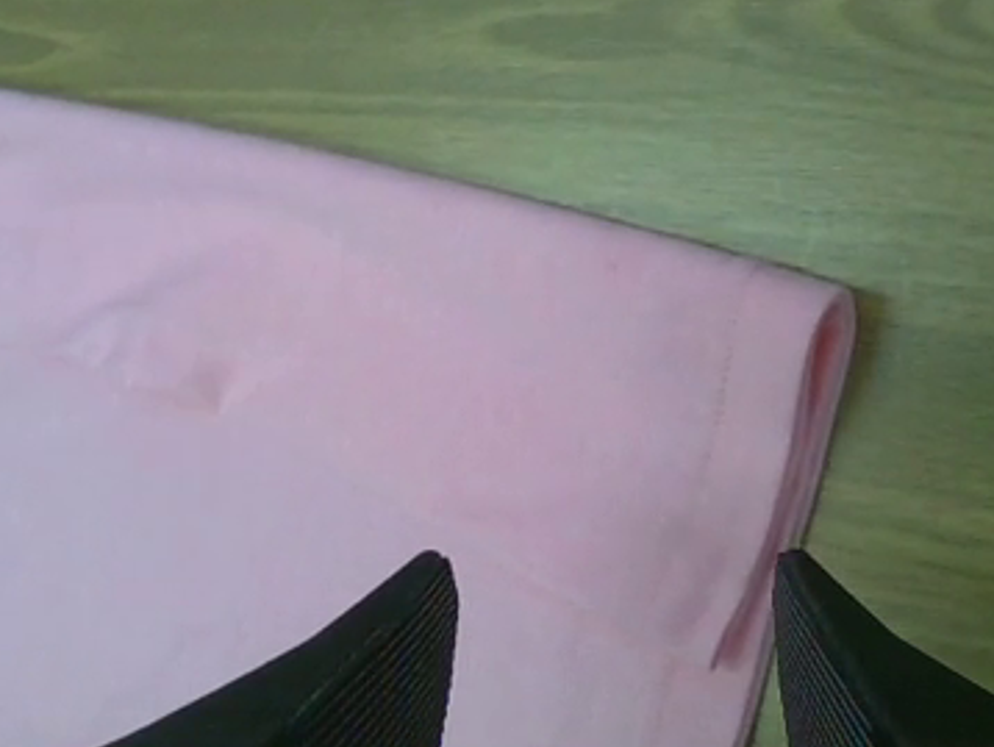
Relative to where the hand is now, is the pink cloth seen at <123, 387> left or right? Left
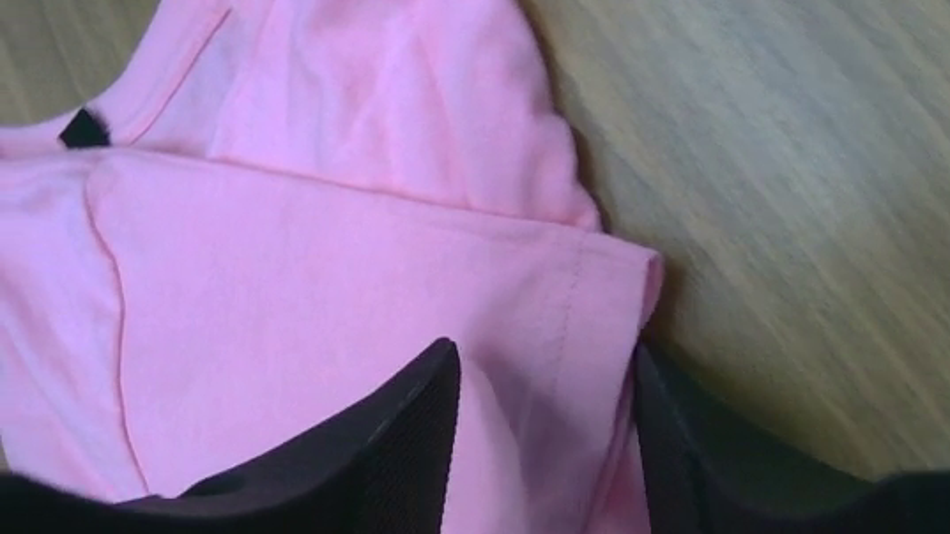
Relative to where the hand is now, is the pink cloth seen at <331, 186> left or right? Left
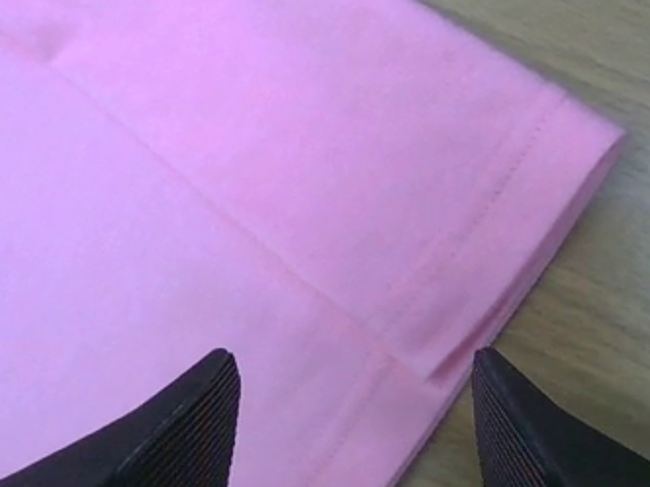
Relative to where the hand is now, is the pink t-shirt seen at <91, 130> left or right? Left
